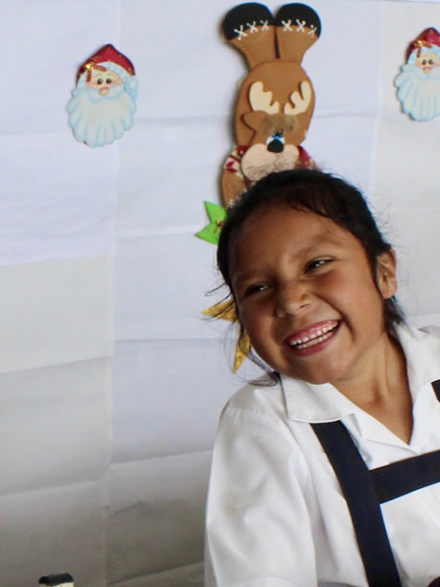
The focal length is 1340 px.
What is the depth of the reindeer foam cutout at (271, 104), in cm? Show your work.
Edge pixels: (239, 4), (238, 198)
Actual size ≈ 35.7 cm
Apparent size = √((239 - 238)² + (198 - 4)²) = 194 px
Distance from the camera = focal length × actual size / apparent size = 1340 × 35.7 / 194 = 246.6 cm
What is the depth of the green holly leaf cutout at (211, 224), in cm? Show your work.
Edge pixels: (217, 203), (205, 242)
Actual size ≈ 7.7 cm
Apparent size = √((217 - 205)² + (242 - 203)²) = 41 px
Distance from the camera = focal length × actual size / apparent size = 1340 × 7.7 / 41 = 251.7 cm
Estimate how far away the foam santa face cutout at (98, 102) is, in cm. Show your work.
Edge pixels: (119, 51), (88, 146)
Actual size ≈ 17.4 cm
Apparent size = √((119 - 88)² + (146 - 51)²) = 100 px
Distance from the camera = focal length × actual size / apparent size = 1340 × 17.4 / 100 = 233.2 cm
